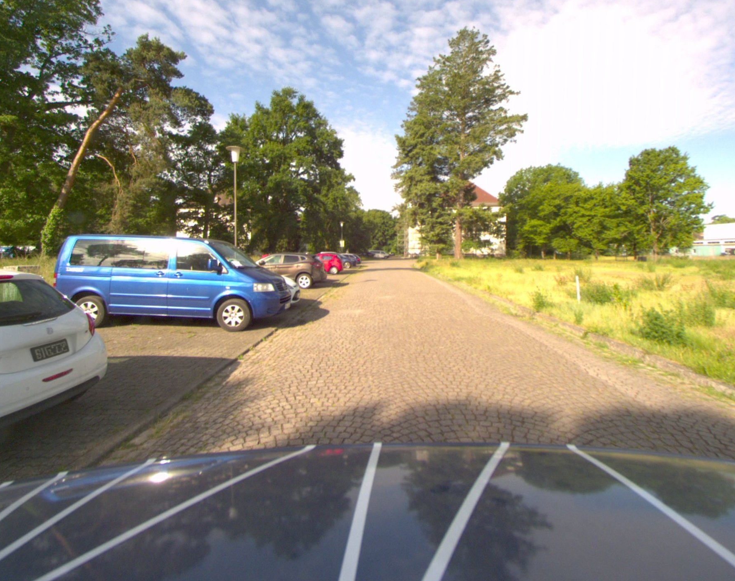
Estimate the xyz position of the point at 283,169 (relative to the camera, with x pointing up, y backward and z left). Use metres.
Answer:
(16.94, -51.86, 11.60)

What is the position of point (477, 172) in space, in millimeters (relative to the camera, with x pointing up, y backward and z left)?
(15027, -46548, -14213)

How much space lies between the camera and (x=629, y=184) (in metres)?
34.9

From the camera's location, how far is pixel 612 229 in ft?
122

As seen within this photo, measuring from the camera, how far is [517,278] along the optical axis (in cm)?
2080

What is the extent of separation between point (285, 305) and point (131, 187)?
102 ft

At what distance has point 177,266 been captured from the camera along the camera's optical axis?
26.4 feet

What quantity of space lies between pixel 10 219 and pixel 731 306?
1673 inches

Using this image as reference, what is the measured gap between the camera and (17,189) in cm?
2839

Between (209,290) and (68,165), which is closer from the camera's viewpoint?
(209,290)

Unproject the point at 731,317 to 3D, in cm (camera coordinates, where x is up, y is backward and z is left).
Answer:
(-58, -800, -791)

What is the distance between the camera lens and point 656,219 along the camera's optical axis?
119 feet

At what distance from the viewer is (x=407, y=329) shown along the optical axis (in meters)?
8.12

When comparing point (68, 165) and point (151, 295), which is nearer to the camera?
point (151, 295)

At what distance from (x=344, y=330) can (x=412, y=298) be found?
5.44 m

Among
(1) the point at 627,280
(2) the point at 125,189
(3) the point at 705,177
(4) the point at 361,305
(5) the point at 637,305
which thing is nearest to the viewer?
(5) the point at 637,305

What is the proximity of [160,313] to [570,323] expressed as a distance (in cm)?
857

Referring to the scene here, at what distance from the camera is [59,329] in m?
3.74

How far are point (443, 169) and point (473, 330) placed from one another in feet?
141

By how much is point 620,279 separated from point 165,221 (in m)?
50.0

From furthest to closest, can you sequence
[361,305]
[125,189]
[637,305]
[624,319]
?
[125,189] > [361,305] > [637,305] > [624,319]

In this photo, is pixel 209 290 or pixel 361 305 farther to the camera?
pixel 361 305

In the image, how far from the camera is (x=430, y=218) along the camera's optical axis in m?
47.2
